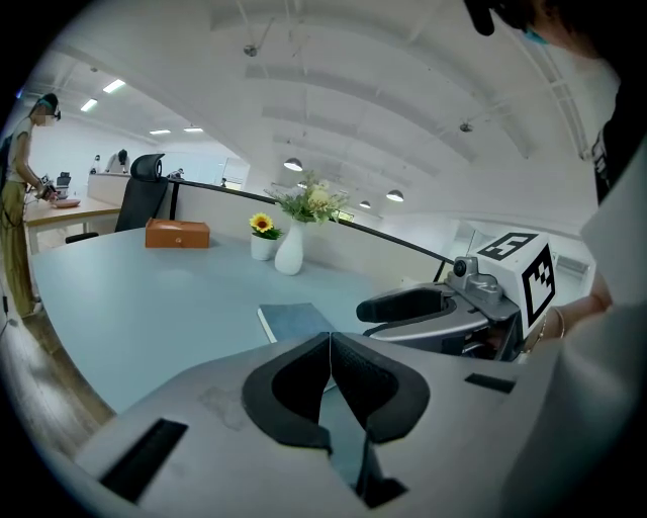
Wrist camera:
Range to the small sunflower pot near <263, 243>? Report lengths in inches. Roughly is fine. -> 22 inches
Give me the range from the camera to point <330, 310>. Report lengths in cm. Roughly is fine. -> 41 centimeters
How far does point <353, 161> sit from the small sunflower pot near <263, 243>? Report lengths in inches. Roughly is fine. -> 187 inches
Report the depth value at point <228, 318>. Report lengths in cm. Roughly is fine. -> 26 centimeters
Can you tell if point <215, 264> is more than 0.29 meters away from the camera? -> Yes
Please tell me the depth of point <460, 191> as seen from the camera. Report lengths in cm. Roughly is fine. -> 294 centimeters
